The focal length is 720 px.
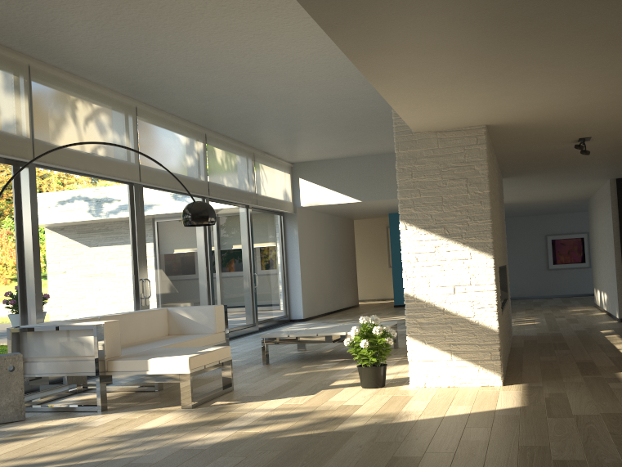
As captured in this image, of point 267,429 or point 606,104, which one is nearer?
point 267,429

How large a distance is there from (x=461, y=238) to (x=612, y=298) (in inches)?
234

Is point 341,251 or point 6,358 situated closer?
point 6,358

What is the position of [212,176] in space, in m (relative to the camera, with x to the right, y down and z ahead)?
(-1.40, -0.82, 10.44)

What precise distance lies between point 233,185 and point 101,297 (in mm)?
3909

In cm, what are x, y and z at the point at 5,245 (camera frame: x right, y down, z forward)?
(-269, 11, 644)

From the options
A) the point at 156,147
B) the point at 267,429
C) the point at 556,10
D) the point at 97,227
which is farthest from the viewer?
the point at 156,147

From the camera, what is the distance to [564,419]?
411 centimetres

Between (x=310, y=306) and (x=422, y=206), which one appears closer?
(x=422, y=206)

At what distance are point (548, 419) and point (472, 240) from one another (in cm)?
167

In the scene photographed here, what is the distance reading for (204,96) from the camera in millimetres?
8506

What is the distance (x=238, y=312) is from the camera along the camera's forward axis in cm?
1136

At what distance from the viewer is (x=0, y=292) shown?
6333mm

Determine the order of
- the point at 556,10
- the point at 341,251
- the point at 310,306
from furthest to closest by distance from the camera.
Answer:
the point at 341,251, the point at 310,306, the point at 556,10

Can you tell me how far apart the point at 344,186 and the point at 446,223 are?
27.1 ft

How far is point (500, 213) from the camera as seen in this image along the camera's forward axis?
295 inches

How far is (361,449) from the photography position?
3.71 metres

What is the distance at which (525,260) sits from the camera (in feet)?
55.9

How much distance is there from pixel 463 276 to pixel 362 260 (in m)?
15.6

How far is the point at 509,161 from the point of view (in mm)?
7499

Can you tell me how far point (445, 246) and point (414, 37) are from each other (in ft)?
8.13

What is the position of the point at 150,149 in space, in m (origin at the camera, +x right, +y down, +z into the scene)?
(-1.92, -1.01, 8.77)

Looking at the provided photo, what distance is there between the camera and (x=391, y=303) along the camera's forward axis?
1914 cm
